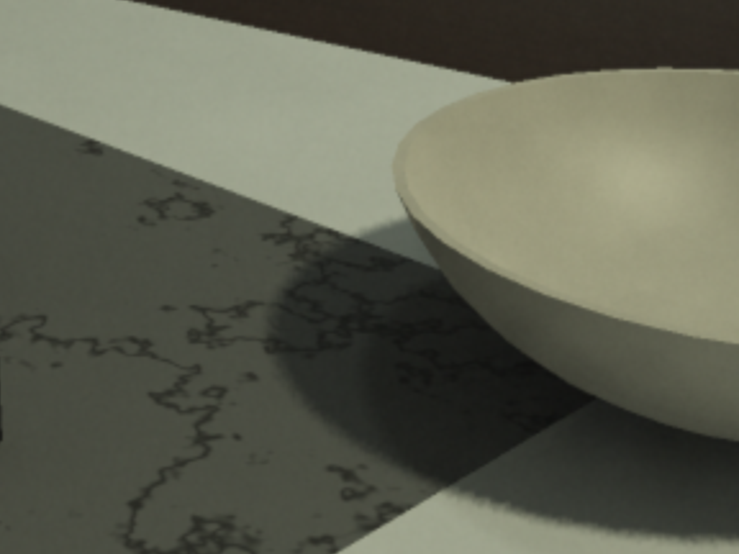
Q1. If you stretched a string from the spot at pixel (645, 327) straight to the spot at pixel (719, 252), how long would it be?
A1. About 146 mm

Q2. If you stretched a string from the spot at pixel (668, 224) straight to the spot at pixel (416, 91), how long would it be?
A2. About 163 mm

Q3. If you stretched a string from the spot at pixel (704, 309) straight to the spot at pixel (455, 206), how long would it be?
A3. About 71 mm

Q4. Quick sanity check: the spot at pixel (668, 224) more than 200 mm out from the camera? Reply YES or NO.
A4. YES

